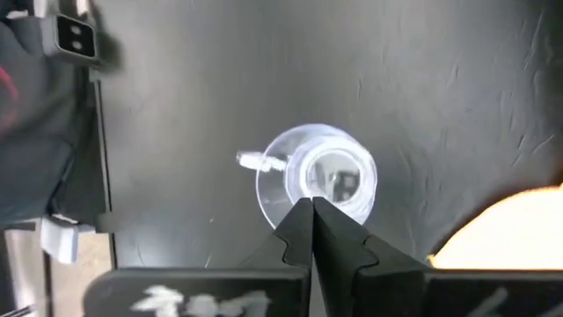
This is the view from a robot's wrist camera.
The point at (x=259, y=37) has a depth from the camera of 27.5 cm.
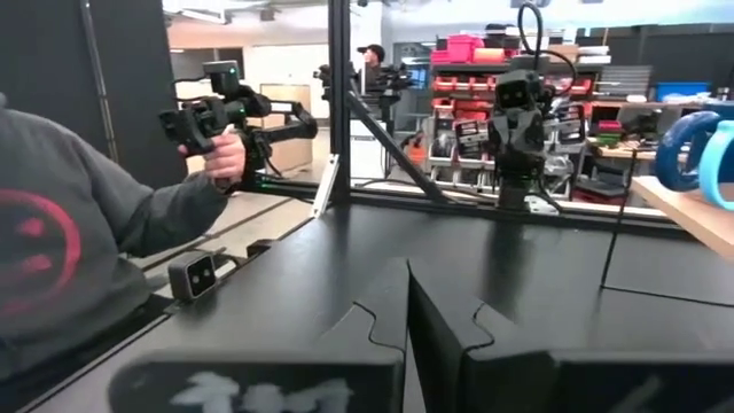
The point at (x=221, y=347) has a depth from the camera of 36.1 cm.
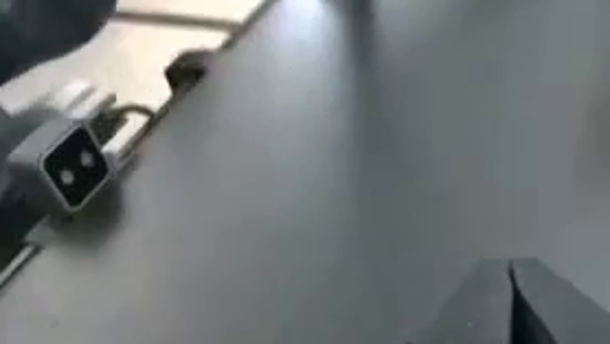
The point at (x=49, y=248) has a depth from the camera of 45.6 cm.
